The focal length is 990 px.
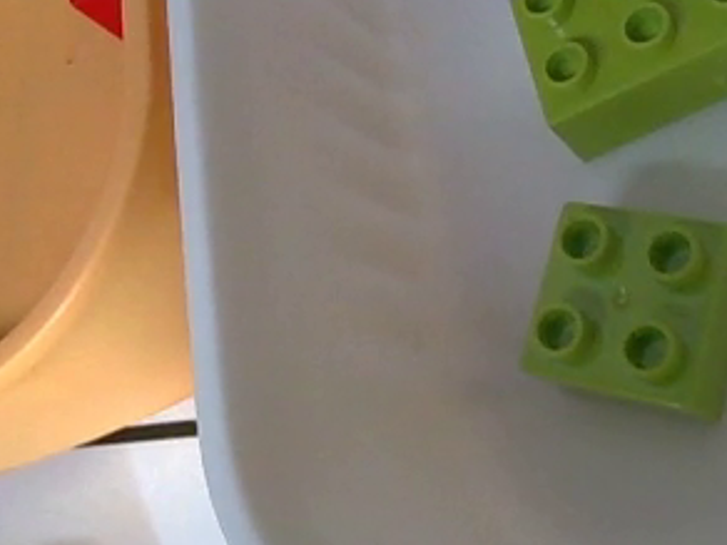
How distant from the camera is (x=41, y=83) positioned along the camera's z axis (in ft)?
0.967

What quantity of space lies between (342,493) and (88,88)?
17.3 centimetres

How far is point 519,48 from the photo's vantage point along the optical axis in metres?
0.209

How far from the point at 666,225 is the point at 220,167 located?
73 millimetres

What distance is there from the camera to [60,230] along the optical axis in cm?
27.2

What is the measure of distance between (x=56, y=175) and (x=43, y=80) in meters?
0.033

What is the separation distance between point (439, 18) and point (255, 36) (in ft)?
0.180

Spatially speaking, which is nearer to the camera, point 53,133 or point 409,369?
point 409,369

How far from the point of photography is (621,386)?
0.514 feet

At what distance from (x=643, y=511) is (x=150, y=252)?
9.7cm

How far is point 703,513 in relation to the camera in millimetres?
163

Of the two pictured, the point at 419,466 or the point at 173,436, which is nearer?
the point at 419,466

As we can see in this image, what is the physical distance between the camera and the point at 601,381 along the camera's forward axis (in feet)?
0.521

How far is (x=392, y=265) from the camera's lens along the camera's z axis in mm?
197

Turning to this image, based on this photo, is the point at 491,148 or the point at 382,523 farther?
the point at 491,148

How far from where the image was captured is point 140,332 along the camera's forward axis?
7.40 inches

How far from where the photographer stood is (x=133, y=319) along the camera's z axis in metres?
0.183

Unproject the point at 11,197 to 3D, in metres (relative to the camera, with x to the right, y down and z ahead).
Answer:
(-0.096, -0.021, 0.287)

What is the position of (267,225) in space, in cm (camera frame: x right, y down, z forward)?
(-1.5, -0.8, 16.7)

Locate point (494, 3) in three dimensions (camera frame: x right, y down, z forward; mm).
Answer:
(29, -60, 216)

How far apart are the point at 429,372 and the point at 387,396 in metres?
0.016

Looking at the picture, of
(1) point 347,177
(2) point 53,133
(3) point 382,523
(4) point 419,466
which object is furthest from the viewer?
(2) point 53,133

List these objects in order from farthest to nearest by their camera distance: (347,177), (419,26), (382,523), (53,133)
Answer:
1. (53,133)
2. (419,26)
3. (347,177)
4. (382,523)
